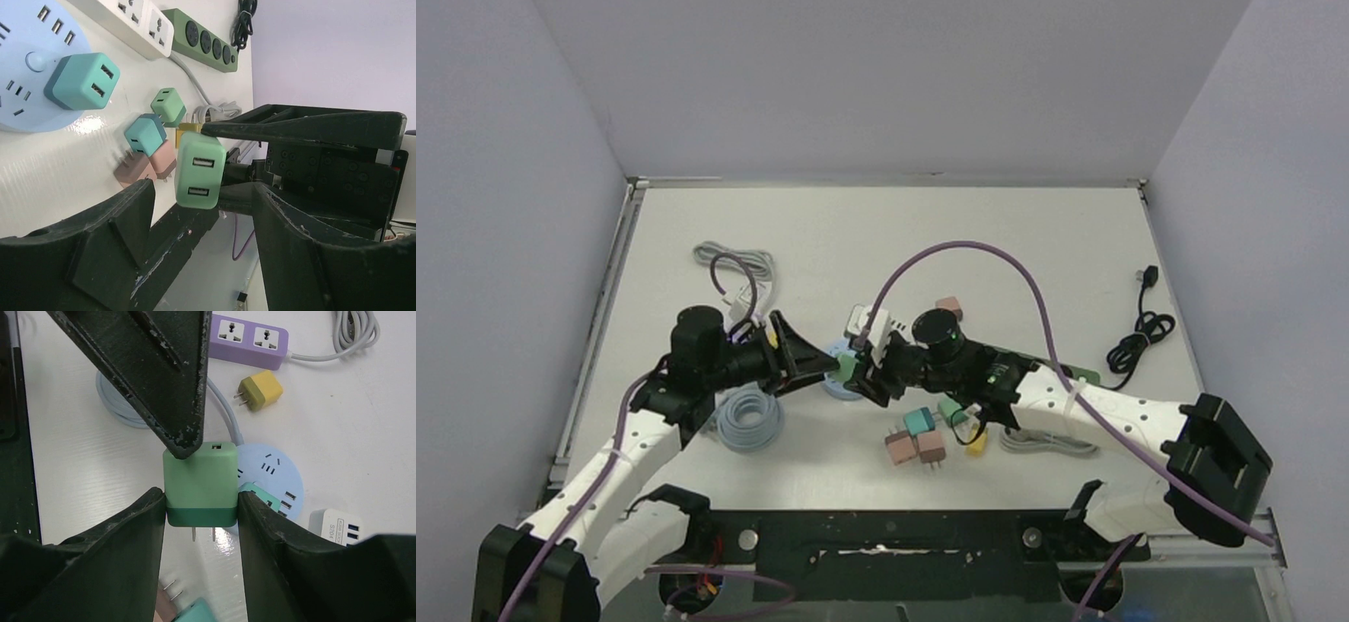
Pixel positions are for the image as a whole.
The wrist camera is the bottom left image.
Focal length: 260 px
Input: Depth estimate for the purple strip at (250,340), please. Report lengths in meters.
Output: ~0.341 meters
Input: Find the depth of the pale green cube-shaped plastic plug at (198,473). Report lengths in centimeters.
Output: ~13.1 centimeters
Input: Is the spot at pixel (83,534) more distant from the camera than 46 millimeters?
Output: yes
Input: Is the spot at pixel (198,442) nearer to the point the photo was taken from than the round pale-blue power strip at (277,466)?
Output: yes
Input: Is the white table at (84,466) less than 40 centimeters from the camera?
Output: yes
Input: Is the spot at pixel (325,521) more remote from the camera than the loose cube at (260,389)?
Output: no
